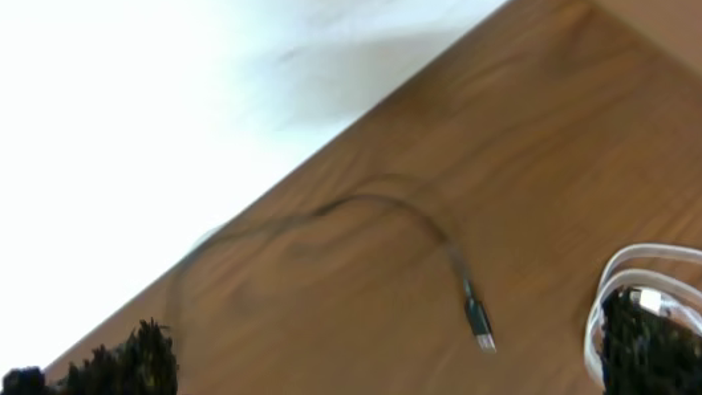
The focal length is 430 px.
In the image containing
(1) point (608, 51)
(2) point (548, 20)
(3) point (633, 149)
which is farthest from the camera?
(2) point (548, 20)

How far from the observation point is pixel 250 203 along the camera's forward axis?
454 mm

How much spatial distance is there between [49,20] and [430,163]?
0.303 meters

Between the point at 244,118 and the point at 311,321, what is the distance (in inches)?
7.48

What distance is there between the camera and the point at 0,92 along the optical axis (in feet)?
0.788

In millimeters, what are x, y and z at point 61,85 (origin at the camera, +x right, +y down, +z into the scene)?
(-166, -65, 256)

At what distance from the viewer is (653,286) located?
32.3 centimetres

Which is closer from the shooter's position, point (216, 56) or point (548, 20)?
point (216, 56)

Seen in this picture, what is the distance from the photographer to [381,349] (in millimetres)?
372

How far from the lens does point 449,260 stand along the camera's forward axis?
379 mm

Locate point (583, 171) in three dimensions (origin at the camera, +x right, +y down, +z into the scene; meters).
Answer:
(0.205, -0.023, 0.368)

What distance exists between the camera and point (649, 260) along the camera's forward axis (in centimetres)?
33.0

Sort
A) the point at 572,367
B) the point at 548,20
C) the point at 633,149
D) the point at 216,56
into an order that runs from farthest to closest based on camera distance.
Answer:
the point at 548,20 → the point at 633,149 → the point at 572,367 → the point at 216,56

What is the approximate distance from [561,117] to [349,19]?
213 mm

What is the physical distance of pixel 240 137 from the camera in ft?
1.222

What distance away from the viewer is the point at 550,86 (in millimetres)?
402

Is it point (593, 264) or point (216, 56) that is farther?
point (593, 264)

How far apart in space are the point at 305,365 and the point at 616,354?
34.3 centimetres

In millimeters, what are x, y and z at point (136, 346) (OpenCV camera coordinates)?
(-42, 30, 87)

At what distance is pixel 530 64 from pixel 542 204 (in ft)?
0.480

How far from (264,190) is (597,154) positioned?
0.320 metres

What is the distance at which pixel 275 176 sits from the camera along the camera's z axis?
0.446 meters

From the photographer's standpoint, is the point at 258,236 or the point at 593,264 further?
the point at 258,236
